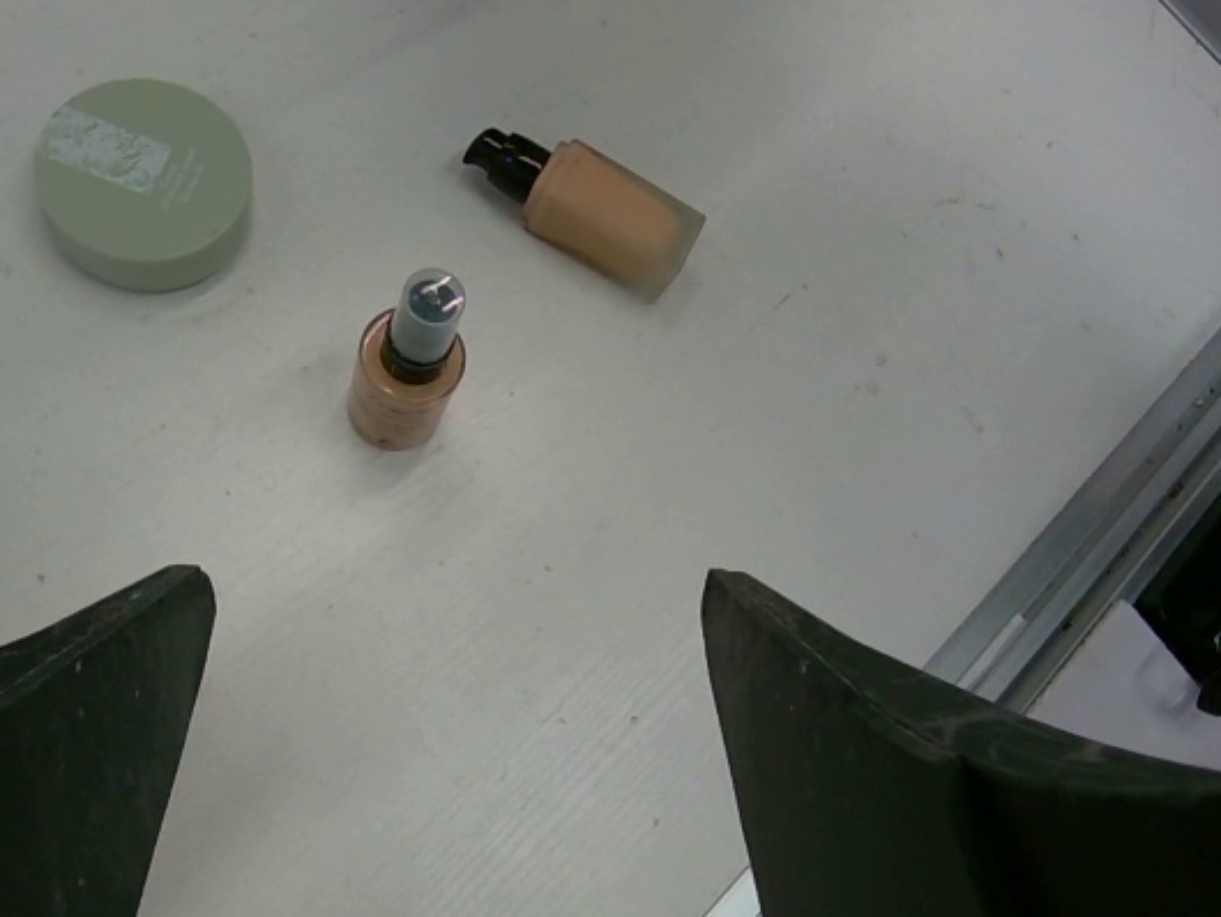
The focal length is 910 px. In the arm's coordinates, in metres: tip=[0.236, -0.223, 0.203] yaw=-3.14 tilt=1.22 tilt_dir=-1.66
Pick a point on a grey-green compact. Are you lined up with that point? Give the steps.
Grey-green compact: at (141, 157)
Where the gripper would land, going straight down: (348, 697)
Offset right in the picture: about -0.089 m
Offset up in the picture: about 0.187 m
Picture right, in the arm's axes = (cos(yaw), sin(yaw)) = (cos(-3.14), sin(-3.14)) = (-1.000, -0.002)
Picture up, in the arm's axes = (-sin(yaw), cos(yaw)) = (0.002, -1.000)
Move = offset right * picture right + offset up * picture up = -0.089 * (-1.000, -0.002) + 0.187 * (0.002, -1.000) = (0.089, -0.187) m
New position = tip + move = (0.236, -0.223) + (0.089, -0.187) = (0.325, -0.410) m
Length of the move = sqrt(0.089^2 + (-0.187)^2) = 0.207 m
Lined up (within 0.02 m)? 0.207 >= 0.02, so no
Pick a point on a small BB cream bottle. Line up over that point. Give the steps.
Small BB cream bottle: at (586, 203)
Where the gripper would land, going straight down: (348, 697)
Offset right in the picture: about 0.081 m
Offset up in the picture: about 0.194 m
Picture right, in the arm's axes = (cos(yaw), sin(yaw)) = (cos(-3.14), sin(-3.14)) = (-1.000, -0.002)
Picture up, in the arm's axes = (-sin(yaw), cos(yaw)) = (0.002, -1.000)
Move = offset right * picture right + offset up * picture up = 0.081 * (-1.000, -0.002) + 0.194 * (0.002, -1.000) = (-0.081, -0.194) m
New position = tip + move = (0.236, -0.223) + (-0.081, -0.194) = (0.155, -0.417) m
Length of the move = sqrt((-0.081)^2 + (-0.194)^2) = 0.210 m
Lined up already (within 0.02 m)? 0.210 >= 0.02, so no
